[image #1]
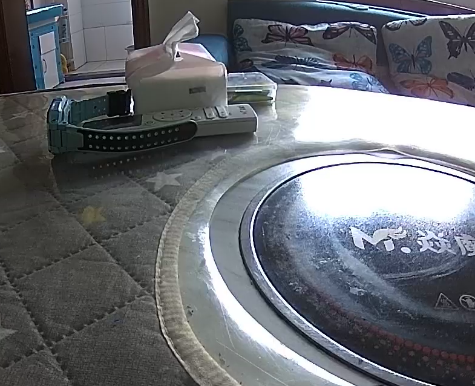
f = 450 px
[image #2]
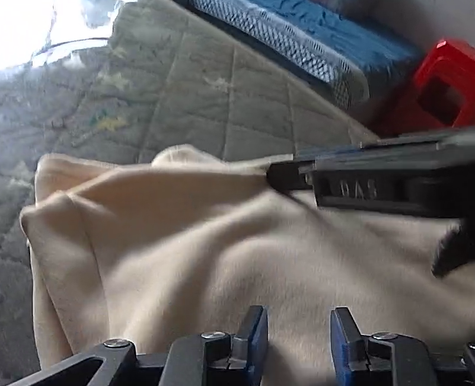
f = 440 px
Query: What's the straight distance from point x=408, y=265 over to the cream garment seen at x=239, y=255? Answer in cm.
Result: approx. 8.6 cm
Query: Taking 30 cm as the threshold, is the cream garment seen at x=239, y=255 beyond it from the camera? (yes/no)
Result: no
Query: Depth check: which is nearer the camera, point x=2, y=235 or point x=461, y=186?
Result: point x=461, y=186
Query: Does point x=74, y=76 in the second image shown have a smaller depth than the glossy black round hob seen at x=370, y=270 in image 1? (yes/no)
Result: no
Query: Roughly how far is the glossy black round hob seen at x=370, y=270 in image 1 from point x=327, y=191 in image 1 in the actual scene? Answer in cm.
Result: approx. 8.7 cm
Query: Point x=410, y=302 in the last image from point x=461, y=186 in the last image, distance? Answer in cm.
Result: approx. 8.1 cm
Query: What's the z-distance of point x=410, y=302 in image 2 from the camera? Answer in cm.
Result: approx. 18.3 cm
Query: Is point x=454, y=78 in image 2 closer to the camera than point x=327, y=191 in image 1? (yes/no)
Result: no
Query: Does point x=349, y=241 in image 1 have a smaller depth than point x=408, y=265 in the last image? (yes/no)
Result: no
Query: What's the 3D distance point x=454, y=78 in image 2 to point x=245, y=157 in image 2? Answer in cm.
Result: approx. 143.5 cm
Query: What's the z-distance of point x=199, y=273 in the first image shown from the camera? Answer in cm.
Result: approx. 21.6 cm
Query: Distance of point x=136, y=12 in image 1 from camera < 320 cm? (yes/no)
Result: yes
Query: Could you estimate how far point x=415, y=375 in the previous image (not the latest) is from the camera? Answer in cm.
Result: approx. 16.0 cm
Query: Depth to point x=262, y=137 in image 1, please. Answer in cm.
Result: approx. 38.2 cm
